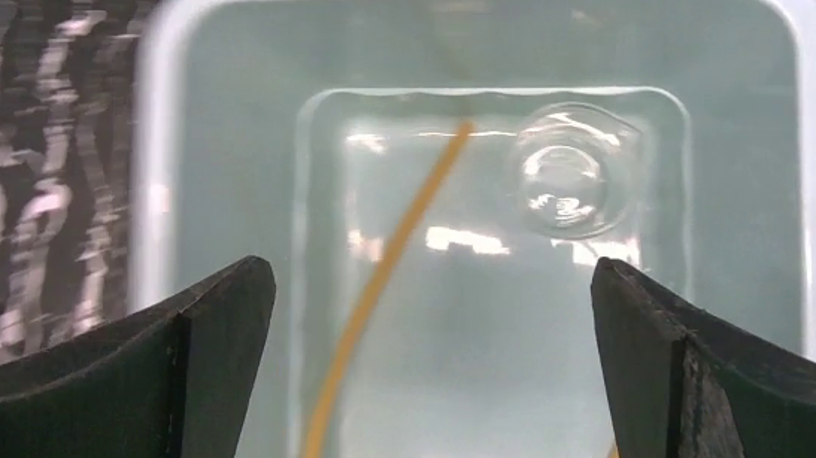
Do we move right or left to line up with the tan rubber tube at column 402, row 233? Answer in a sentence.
Relative to the gripper, the tan rubber tube at column 402, row 233 is on the left.
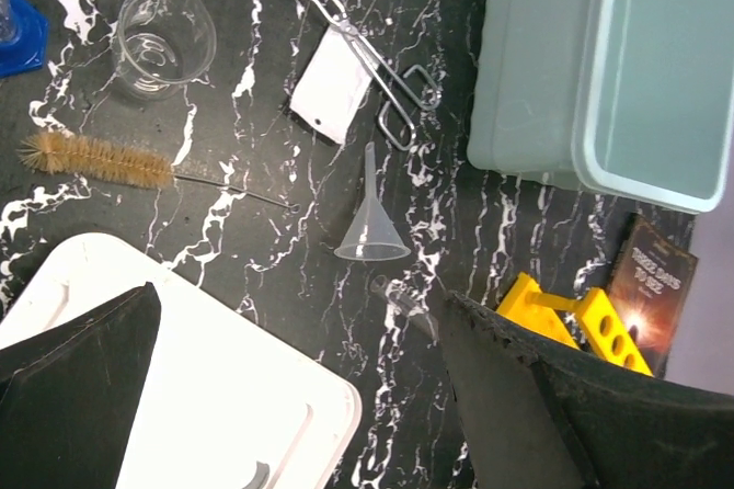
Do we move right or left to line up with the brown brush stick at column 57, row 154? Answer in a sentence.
Relative to the gripper, the brown brush stick at column 57, row 154 is on the left.
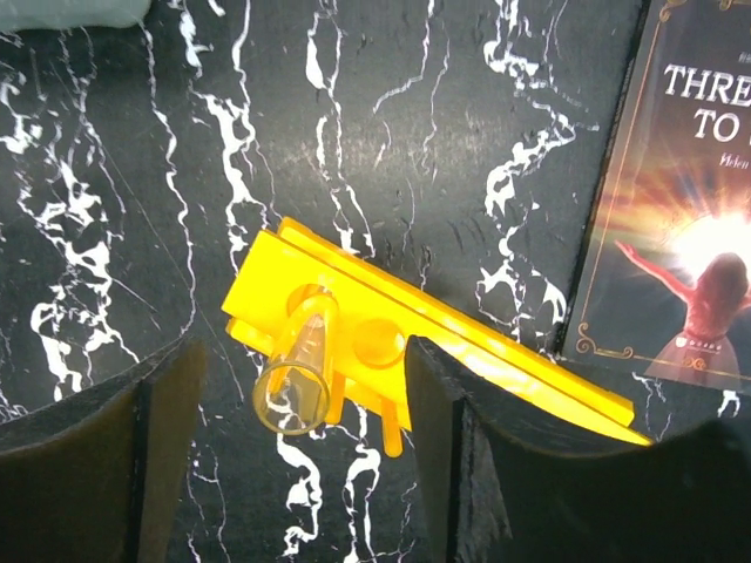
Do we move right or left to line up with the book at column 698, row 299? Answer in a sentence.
Relative to the gripper, the book at column 698, row 299 is on the right.
